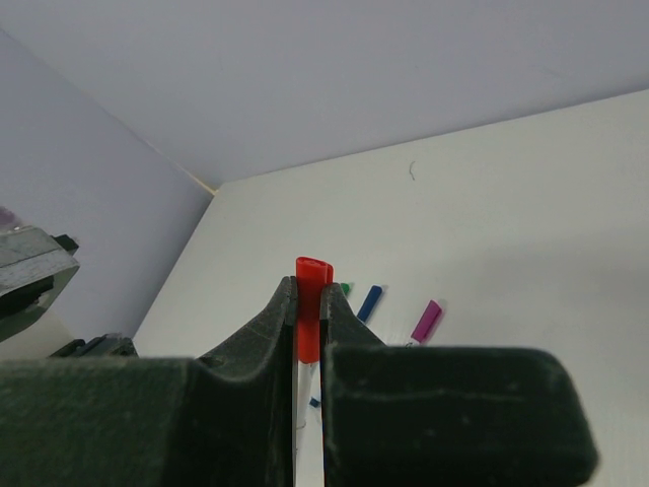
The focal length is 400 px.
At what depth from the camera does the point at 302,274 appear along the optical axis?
14.2 cm

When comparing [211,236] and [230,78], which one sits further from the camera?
[211,236]

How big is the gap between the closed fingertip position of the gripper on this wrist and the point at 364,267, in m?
0.328

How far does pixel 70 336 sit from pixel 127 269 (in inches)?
24.58

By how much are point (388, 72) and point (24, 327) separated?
0.433m

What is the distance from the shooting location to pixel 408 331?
15.43 inches

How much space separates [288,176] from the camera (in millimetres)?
700

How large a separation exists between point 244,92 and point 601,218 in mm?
477

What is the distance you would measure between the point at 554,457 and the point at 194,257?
76.5cm

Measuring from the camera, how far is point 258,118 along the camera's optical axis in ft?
2.035

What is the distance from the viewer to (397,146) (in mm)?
565

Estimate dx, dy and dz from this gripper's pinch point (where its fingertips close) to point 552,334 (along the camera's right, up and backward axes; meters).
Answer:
(0.178, -0.058, -0.165)

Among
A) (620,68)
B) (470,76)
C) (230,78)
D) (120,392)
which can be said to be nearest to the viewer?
(120,392)

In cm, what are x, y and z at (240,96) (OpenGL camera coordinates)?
(-13.6, 21.4, -59.1)

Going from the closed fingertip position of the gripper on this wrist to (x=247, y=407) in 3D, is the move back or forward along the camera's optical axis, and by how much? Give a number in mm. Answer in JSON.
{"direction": "back", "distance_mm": 92}

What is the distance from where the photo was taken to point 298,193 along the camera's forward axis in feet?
2.129

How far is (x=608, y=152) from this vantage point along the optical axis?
372 mm

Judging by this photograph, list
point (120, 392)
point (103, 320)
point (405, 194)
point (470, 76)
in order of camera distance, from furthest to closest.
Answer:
point (103, 320) → point (405, 194) → point (470, 76) → point (120, 392)

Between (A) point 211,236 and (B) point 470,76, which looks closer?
(B) point 470,76

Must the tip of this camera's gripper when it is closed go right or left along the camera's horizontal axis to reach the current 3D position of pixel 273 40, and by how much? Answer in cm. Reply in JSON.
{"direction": "left", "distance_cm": 6.9}

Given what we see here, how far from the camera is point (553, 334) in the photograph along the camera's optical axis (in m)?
0.314

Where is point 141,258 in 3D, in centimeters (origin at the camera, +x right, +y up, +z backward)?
(-37.8, -3.5, -78.6)

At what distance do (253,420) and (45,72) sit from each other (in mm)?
839

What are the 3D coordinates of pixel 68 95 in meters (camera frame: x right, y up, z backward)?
(-0.468, 0.256, -0.699)

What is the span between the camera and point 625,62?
377 mm

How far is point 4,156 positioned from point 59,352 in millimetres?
621

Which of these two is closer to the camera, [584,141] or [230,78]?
[584,141]
